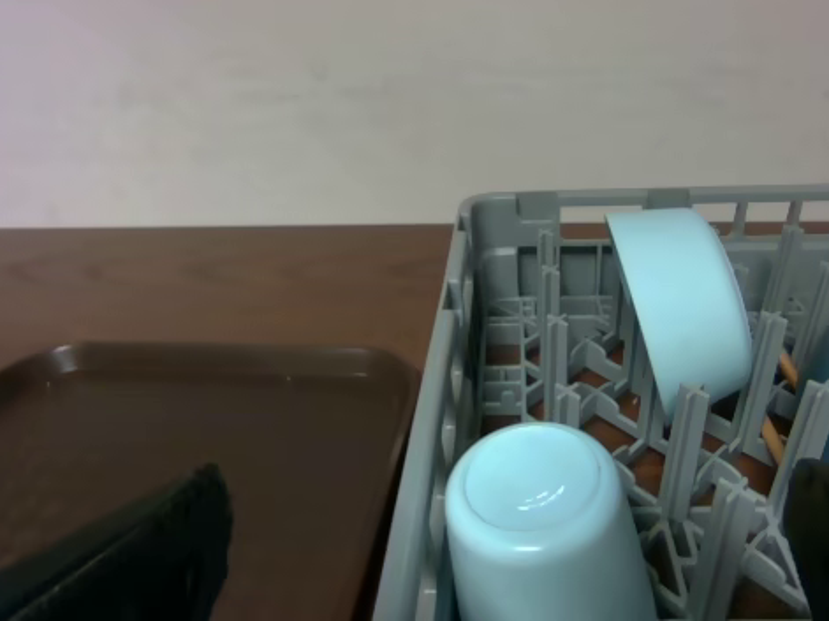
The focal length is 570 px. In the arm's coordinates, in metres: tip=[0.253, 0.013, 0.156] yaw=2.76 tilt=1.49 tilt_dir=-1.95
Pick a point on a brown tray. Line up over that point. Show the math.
Brown tray: at (102, 417)
Going straight down, the gripper lands: below the image
Offset right in the image ≈ -0.263 m
Offset up in the image ≈ 0.215 m
Image right, in the arm's axes = (cos(yaw), sin(yaw)) = (cos(2.76), sin(2.76)) = (-0.928, 0.372)
Image up, in the arm's axes = (-sin(yaw), cos(yaw)) = (-0.372, -0.928)
Move = offset right × image right + offset up × image up = -0.263 × (-0.928, 0.372) + 0.215 × (-0.372, -0.928) = (0.164, -0.297) m
Goal = tip + move = (0.253, 0.013) + (0.164, -0.297) = (0.417, -0.284) m
Length of the move = √(0.164² + (-0.297)²) = 0.339 m
Already lined up (within 0.02 m)? 0.339 ≥ 0.02, so no
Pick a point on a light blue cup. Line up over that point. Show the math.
Light blue cup: at (544, 544)
Going straight down, the gripper lands: below the image
Offset right in the image ≈ 0.011 m
Offset up in the image ≈ 0.040 m
Image right, in the arm's axes = (cos(yaw), sin(yaw)) = (cos(2.76), sin(2.76)) = (-0.928, 0.372)
Image up, in the arm's axes = (-sin(yaw), cos(yaw)) = (-0.372, -0.928)
Move = offset right × image right + offset up × image up = 0.011 × (-0.928, 0.372) + 0.040 × (-0.372, -0.928) = (-0.025, -0.033) m
Goal = tip + move = (0.253, 0.013) + (-0.025, -0.033) = (0.228, -0.020) m
Length of the move = √((-0.025)² + (-0.033)²) = 0.041 m
Already lined up (within 0.02 m)? 0.041 ≥ 0.02, so no
